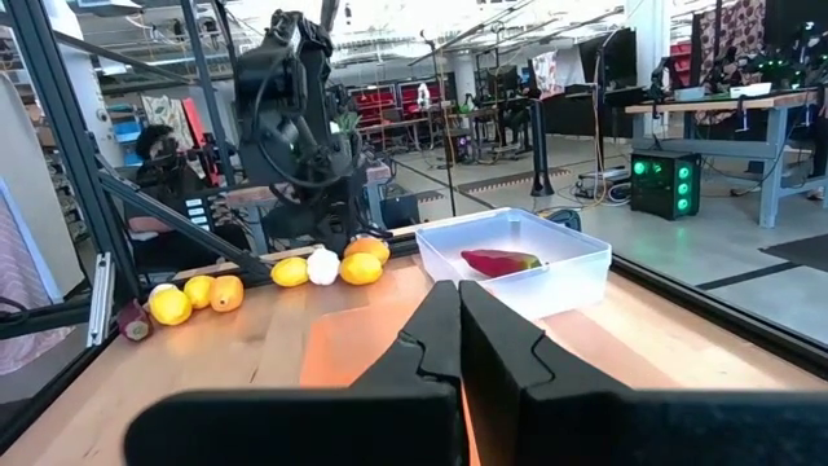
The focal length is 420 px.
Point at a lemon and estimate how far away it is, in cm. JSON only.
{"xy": [289, 273], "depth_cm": 70.0}
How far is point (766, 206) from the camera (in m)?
2.865
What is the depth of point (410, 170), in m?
4.764
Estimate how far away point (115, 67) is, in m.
4.040
